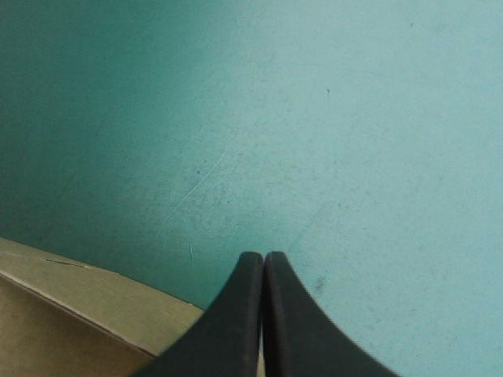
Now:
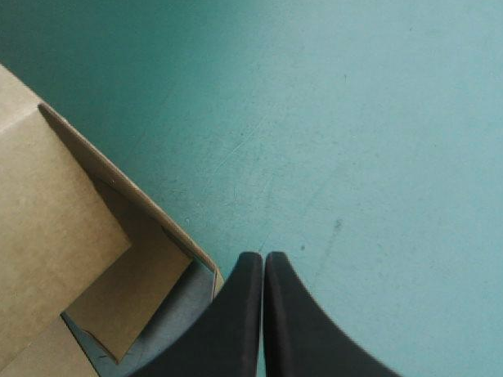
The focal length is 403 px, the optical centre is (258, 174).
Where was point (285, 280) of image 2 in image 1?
on the gripper
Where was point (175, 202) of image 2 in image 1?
[115, 265]
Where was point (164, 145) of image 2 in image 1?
[99, 190]
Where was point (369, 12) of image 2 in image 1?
[358, 4]
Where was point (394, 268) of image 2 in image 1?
[389, 337]
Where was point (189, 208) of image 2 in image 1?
[133, 272]
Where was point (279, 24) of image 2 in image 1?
[243, 23]
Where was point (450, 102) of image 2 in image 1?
[459, 121]
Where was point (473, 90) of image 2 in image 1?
[487, 104]
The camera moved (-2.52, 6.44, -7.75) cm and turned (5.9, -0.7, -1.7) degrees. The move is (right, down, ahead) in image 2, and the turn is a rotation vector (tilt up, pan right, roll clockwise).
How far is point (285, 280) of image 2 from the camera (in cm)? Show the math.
Match in image 1: it moves with the camera, so can't triangulate
Depth by eye: about 9.9 cm
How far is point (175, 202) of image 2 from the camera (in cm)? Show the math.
Match in image 1: (115, 265)
Lens distortion: small
Without the rotation = (115, 265) rotated by (-5.9, 0.7, 1.7) degrees = (113, 305)
Disparity in y = 305 - 202 = 103 px
Pixels from centre = 305 - 174 = 131 px
Depth = (focal length * move down - pixels from centre * move ahead) / disparity = (403 * 6.44 - 131 * (-7.75)) / 103 = (2595.32 - (-1015.25)) / 103 = 3610.57 / 103 = 35.1 cm
